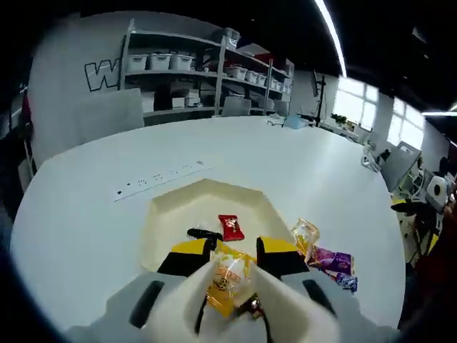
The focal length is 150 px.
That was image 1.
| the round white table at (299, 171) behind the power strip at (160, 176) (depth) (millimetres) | 89 |
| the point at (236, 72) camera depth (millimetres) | 2247 |
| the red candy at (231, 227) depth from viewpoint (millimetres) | 206 |
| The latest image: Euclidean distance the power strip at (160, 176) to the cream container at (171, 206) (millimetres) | 129 |
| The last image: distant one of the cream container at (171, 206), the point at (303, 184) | point at (303, 184) |
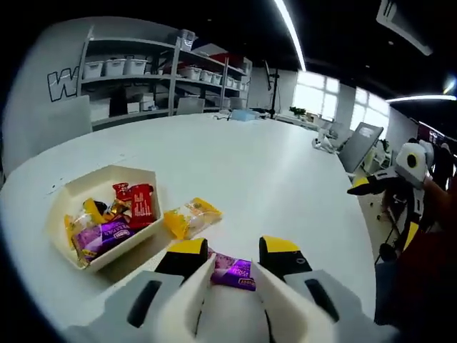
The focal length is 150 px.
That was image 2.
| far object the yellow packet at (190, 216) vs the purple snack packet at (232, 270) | yellow packet |
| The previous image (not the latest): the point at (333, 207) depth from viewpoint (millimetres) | 279 |
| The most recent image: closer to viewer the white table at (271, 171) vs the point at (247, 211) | point at (247, 211) |
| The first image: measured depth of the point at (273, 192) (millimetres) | 319 |
